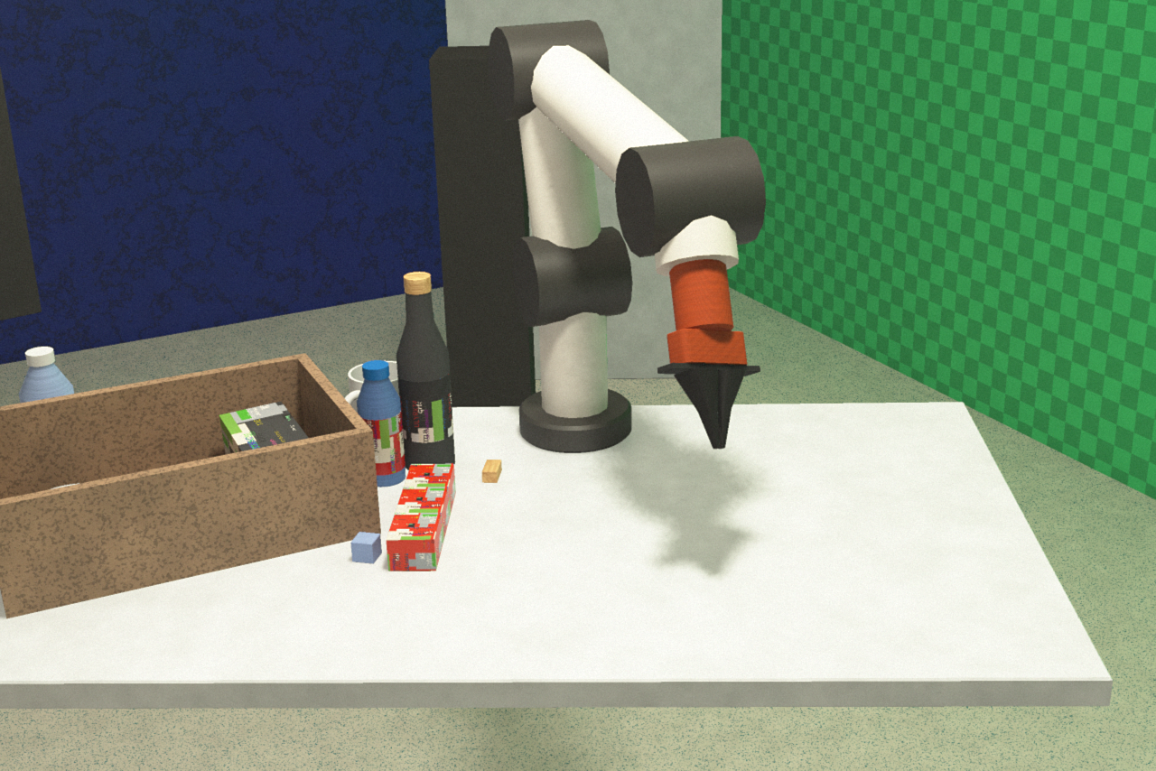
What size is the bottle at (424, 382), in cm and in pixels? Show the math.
Physical span ≈ 22.5 cm
Opposite edges: (416, 272), (430, 463)
Apparent span = sqrt((430 - 416)^2 + (463 - 272)^2) = 192 px
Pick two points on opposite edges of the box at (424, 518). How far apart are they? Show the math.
Physical span ≈ 5.7 cm
Opposite edges: (396, 511), (447, 524)
Apparent span = sqrt((447 - 396)^2 + (524 - 511)^2) = 53 px
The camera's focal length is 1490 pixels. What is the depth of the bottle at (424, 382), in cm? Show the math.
Distance = focal length * physical span / apparent span = 1490 * 22.5 / 192 = 174.6 cm
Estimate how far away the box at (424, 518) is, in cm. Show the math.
Distance = focal length * physical span / apparent span = 1490 * 5.7 / 53 = 160.2 cm
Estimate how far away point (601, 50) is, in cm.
168.9
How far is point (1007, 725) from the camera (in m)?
2.843
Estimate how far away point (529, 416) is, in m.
1.786
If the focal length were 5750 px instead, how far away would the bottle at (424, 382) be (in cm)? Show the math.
Distance = focal length * physical span / apparent span = 5750 * 22.5 / 192 = 673.8 cm
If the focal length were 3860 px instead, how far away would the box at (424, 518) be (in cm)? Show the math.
Distance = focal length * physical span / apparent span = 3860 * 5.7 / 53 = 415.1 cm
